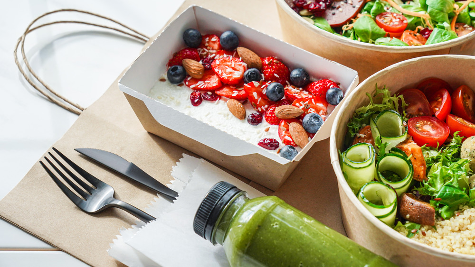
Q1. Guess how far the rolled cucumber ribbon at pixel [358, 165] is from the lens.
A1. The camera sees the rolled cucumber ribbon at pixel [358, 165] at a depth of 0.365m.

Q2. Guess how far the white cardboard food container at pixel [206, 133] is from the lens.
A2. The camera sees the white cardboard food container at pixel [206, 133] at a depth of 0.412m.

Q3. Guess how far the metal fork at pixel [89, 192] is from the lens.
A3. The camera sees the metal fork at pixel [89, 192] at a depth of 0.424m.

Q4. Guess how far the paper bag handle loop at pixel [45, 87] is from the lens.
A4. The camera sees the paper bag handle loop at pixel [45, 87] at a depth of 0.498m.

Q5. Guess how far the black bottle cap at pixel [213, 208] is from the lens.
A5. The camera sees the black bottle cap at pixel [213, 208] at a depth of 0.361m.

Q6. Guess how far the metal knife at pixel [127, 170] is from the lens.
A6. The camera sees the metal knife at pixel [127, 170] at a depth of 0.434m.

